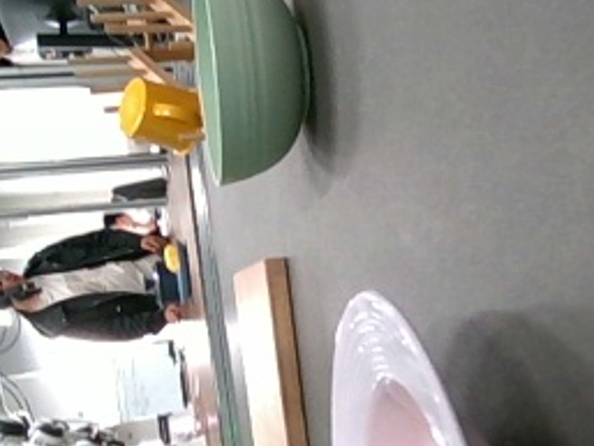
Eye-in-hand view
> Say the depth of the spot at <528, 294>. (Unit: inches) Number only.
10
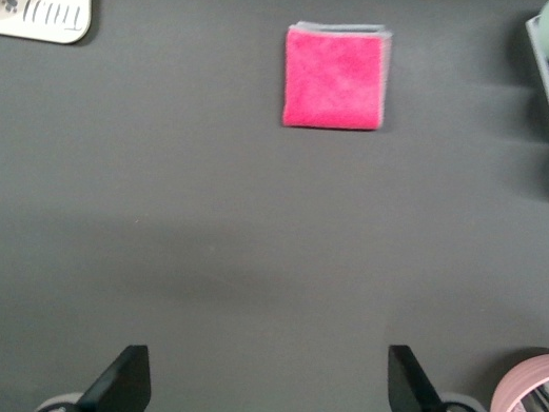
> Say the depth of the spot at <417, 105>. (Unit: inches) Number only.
20
